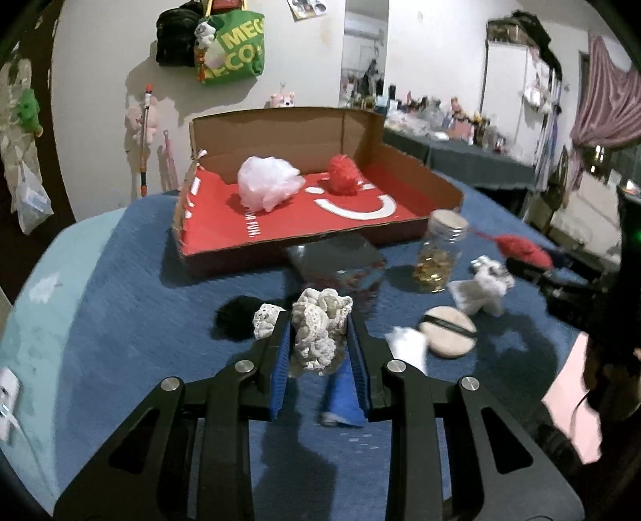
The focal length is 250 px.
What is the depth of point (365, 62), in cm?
109.9
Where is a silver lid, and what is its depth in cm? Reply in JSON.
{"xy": [450, 219], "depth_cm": 21.0}
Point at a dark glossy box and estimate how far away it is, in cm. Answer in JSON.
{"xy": [341, 265], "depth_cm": 16.6}
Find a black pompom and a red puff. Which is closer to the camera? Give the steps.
Black pompom: at (234, 317), depth ≈ 17.2 cm
Red puff: at (343, 174), depth ≈ 39.6 cm
Depths: 17.2 < 39.6
Closer: black pompom
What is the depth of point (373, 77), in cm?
117.5
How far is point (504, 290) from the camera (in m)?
0.23
